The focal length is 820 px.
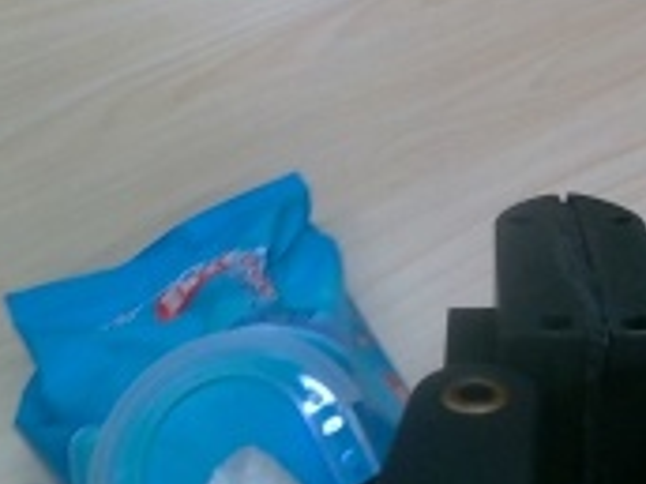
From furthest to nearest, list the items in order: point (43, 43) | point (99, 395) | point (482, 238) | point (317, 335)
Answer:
point (43, 43) > point (482, 238) > point (99, 395) > point (317, 335)

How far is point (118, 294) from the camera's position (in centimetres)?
29.1

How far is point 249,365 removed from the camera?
9.03 inches

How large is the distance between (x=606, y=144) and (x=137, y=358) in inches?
9.13

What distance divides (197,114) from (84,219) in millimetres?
66

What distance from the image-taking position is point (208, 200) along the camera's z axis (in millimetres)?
357

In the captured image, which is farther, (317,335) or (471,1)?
(471,1)

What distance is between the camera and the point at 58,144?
0.367 meters

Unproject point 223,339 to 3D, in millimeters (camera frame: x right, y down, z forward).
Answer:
(-26, 27, 234)

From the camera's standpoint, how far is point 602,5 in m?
0.410

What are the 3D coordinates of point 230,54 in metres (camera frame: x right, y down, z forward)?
(-0.041, -0.087, 0.389)

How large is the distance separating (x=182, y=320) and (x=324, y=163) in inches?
4.70

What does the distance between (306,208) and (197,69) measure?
11.6cm

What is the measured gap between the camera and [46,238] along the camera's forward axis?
0.349 meters

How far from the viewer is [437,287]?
0.341 meters

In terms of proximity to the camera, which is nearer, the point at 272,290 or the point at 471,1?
the point at 272,290

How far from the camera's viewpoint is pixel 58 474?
26.2 cm

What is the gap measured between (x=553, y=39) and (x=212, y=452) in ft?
0.901

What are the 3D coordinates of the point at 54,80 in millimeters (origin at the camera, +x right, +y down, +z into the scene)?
(-114, -71, 381)

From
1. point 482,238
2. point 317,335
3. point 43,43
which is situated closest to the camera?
point 317,335

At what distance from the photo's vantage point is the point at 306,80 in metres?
0.384

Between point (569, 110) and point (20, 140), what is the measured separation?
0.243m
